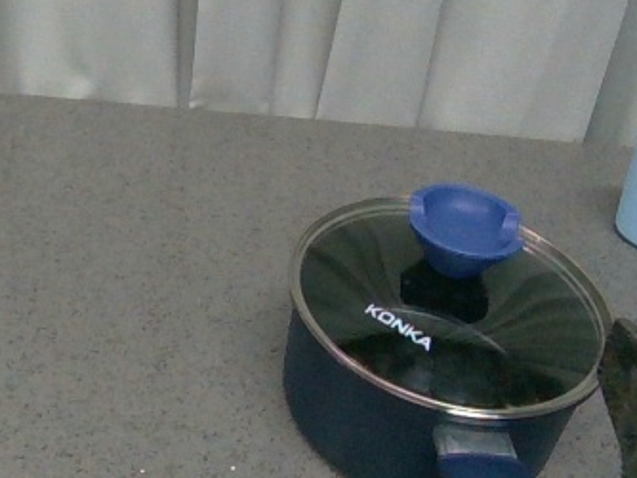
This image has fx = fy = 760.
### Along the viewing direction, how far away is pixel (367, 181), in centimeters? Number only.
67

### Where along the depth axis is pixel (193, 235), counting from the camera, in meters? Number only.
0.57

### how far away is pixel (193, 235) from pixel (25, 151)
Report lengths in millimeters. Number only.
183

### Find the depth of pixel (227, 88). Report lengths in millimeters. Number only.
719

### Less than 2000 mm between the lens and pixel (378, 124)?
yes

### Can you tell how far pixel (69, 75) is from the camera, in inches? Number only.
28

